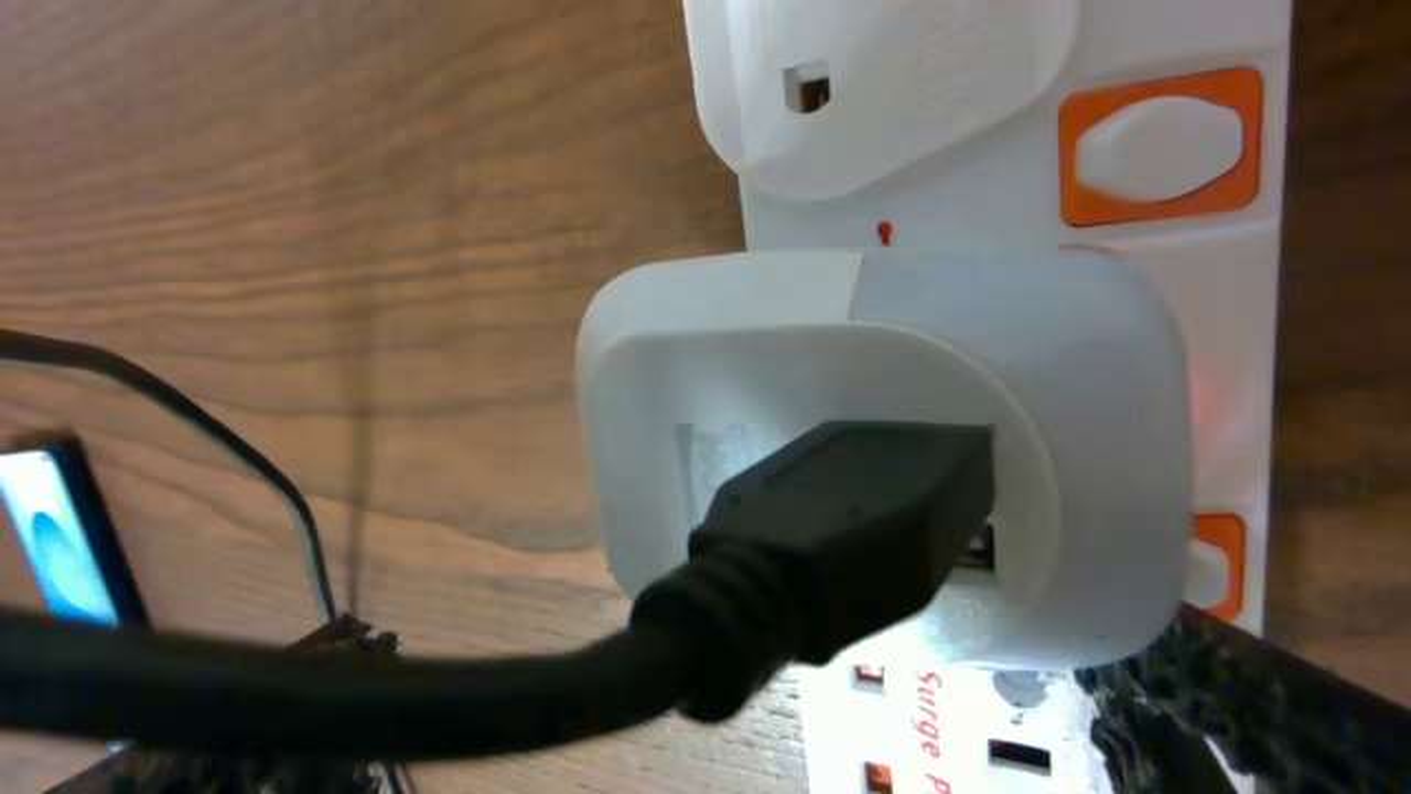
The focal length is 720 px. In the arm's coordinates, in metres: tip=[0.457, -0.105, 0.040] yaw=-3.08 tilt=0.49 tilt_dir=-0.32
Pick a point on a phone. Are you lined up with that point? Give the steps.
Phone: pixel (51, 495)
Going straight down, the gripper lands at: (819, 511)
Offset right in the image ≈ -0.324 m
Offset up in the image ≈ -0.058 m, ignoring height (the point only appears above the landing spot because of the viewpoint)
Image right, in the arm's axes = (cos(yaw), sin(yaw)) = (cos(-3.08), sin(-3.08)) = (-0.998, -0.062)
Image up, in the arm's axes = (-sin(yaw), cos(yaw)) = (0.062, -0.998)
Move = offset right * image right + offset up * image up = -0.324 * (-0.998, -0.062) + (-0.058) * (0.062, -0.998) = (0.320, 0.078) m
Goal = tip + move = (0.457, -0.105) + (0.320, 0.078) = (0.777, -0.027) m
Length of the move = sqrt(0.320^2 + 0.078^2) = 0.329 m
Lined up (within 0.02 m)? 0.329 >= 0.02, so no
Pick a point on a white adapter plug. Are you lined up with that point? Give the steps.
White adapter plug: pixel (746, 345)
Going straight down, the gripper lands at: (819, 511)
Offset right in the image ≈ 0.011 m, ignoring height (the point only appears left of the landing spot because of the viewpoint)
Offset up in the image ≈ 0.044 m
Image right, in the arm's axes = (cos(yaw), sin(yaw)) = (cos(-3.08), sin(-3.08)) = (-0.998, -0.062)
Image up, in the arm's axes = (-sin(yaw), cos(yaw)) = (0.062, -0.998)
Move = offset right * image right + offset up * image up = 0.011 * (-0.998, -0.062) + 0.044 * (0.062, -0.998) = (-0.008, -0.045) m
Goal = tip + move = (0.457, -0.105) + (-0.008, -0.045) = (0.449, -0.150) m
Length of the move = sqrt((-0.008)^2 + (-0.045)^2) = 0.046 m
Lined up (within 0.02 m)? 0.046 >= 0.02, so no
